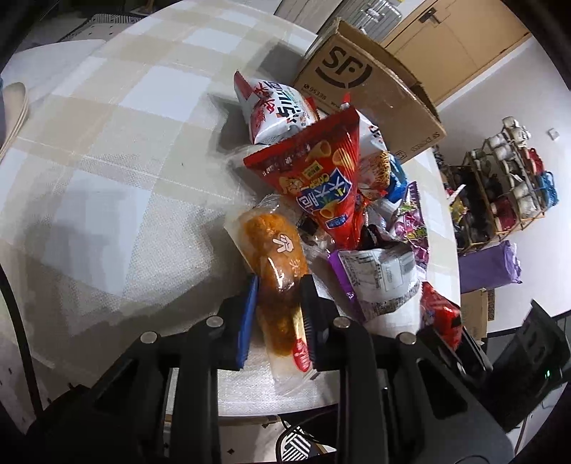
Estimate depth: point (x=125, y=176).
Looks like 144 millimeters.
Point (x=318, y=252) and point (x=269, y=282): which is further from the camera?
I think point (x=318, y=252).
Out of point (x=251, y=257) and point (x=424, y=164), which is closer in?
Point (x=251, y=257) is closer.
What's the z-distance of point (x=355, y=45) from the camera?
Maybe 185 millimeters.
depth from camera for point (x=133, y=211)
Roughly 139 millimeters from the viewpoint.
